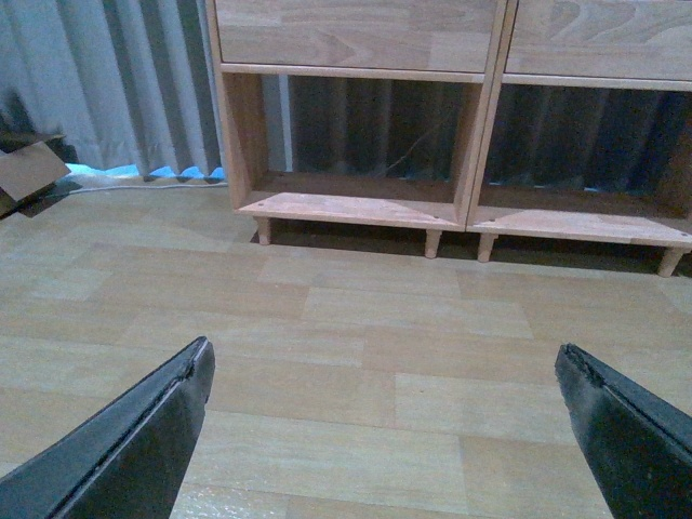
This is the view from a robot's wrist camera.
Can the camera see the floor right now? Yes
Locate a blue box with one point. The camera can't see the blue box from here.
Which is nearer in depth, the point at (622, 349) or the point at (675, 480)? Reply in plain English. In this photo, of the point at (622, 349) and the point at (675, 480), the one closer to the camera is the point at (675, 480).
